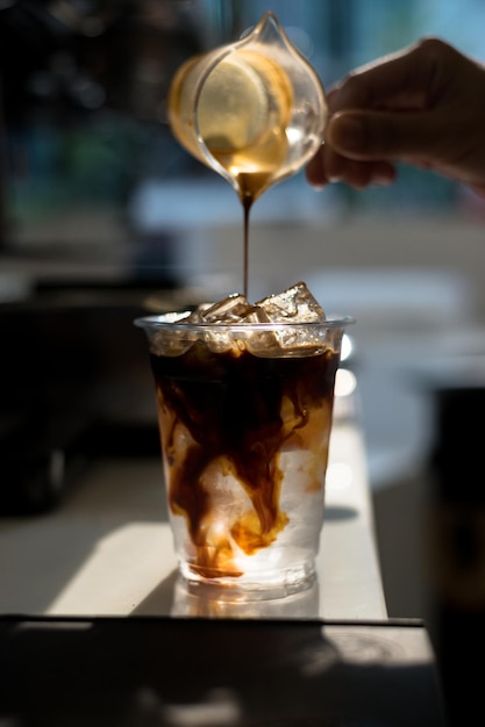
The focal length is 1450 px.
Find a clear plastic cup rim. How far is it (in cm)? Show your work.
Pixel: (234, 326)
Edge pixels: (134, 322), (350, 324)
Apparent size = sqrt((350 - 134)^2 + (324 - 322)^2) = 216 px
Real size ≈ 9.1 cm
Distance = focal length * real size / apparent size = 1450 * 9.1 / 216 = 61.1 cm
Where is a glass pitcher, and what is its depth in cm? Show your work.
Pixel: (249, 108)
Edge pixels: (244, 203), (268, 13)
Apparent size = sqrt((268 - 244)^2 + (203 - 13)^2) = 192 px
Real size ≈ 9.2 cm
Distance = focal length * real size / apparent size = 1450 * 9.2 / 192 = 69.5 cm
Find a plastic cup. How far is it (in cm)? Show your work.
Pixel: (244, 446)
Edge pixels: (240, 325), (251, 597)
Apparent size = sqrt((251 - 240)^2 + (597 - 325)^2) = 272 px
Real size ≈ 11.5 cm
Distance = focal length * real size / apparent size = 1450 * 11.5 / 272 = 61.3 cm
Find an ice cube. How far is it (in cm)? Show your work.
Pixel: (290, 315)
Edge pixels: (290, 354), (298, 282)
Apparent size = sqrt((298 - 290)^2 + (354 - 282)^2) = 72 px
Real size ≈ 3.1 cm
Distance = focal length * real size / apparent size = 1450 * 3.1 / 72 = 62.4 cm
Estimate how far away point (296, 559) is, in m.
0.621
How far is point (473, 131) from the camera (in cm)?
80.9
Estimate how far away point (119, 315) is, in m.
0.937
